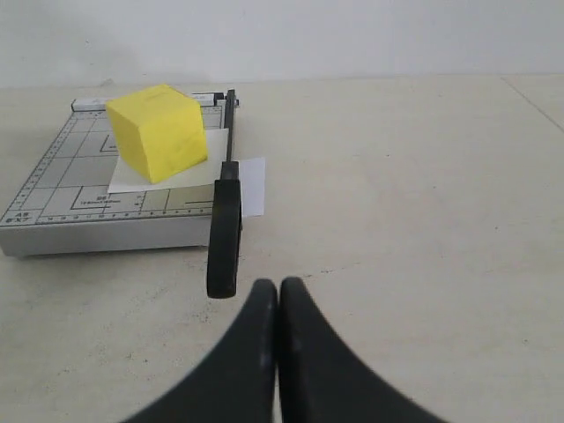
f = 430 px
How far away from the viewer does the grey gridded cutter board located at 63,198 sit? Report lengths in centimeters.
37
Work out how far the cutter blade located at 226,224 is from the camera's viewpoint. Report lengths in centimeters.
29
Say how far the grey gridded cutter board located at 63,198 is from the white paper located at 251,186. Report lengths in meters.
0.17
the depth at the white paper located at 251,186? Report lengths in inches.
17
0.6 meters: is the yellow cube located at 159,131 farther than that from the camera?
no
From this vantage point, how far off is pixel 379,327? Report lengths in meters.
0.31
